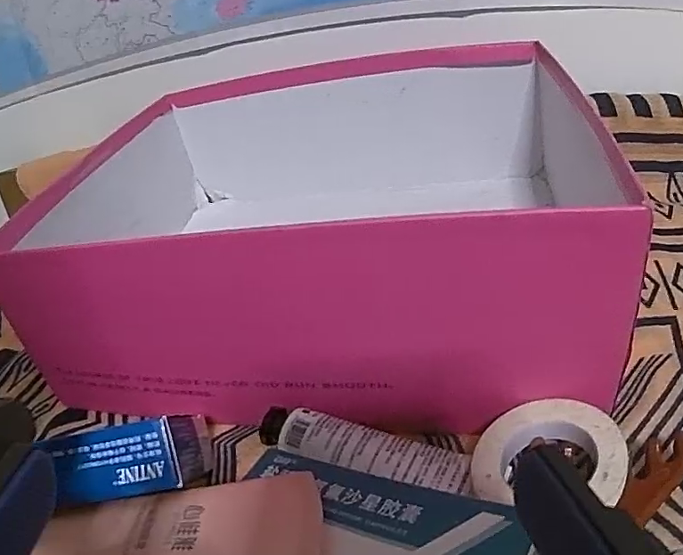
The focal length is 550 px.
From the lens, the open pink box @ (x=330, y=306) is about 20 cm away.
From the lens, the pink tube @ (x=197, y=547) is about 16 cm away.
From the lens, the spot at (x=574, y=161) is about 27 cm away.
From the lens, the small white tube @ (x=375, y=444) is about 21 cm away.
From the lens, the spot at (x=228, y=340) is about 22 cm away.
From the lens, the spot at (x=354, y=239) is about 18 cm away.
